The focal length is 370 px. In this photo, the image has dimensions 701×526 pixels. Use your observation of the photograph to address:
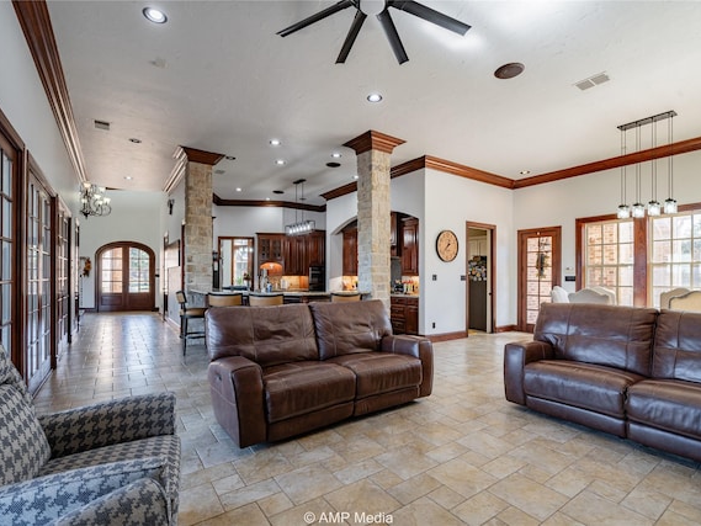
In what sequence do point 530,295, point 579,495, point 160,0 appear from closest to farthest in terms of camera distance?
1. point 579,495
2. point 160,0
3. point 530,295

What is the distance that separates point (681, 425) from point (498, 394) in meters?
1.60

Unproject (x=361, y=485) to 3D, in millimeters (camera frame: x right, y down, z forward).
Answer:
(65, 1310, 2204)

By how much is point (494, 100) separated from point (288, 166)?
13.3ft

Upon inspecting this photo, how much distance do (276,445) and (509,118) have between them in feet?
15.6

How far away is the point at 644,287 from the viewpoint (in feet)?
20.5

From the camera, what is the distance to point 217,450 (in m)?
2.64

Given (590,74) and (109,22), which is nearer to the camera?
(109,22)

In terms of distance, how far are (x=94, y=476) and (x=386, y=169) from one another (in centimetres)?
530

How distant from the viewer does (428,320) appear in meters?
6.55

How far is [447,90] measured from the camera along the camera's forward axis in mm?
4232

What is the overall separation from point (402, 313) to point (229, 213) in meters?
5.75

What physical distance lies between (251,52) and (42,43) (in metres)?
1.78

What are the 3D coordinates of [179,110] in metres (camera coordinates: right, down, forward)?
(-2.15, -1.91, 4.68)

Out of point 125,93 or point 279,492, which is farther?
point 125,93

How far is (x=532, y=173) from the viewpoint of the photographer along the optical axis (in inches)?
294

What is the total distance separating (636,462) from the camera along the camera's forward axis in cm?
250

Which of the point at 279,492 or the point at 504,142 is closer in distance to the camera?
the point at 279,492

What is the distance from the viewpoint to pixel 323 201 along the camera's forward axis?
10394mm

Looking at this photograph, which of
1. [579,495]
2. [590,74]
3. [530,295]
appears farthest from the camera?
[530,295]

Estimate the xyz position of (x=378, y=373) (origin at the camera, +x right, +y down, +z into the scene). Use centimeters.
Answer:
(24, 94, 318)

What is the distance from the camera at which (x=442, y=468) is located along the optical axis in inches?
95.0

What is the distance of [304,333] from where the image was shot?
347 cm
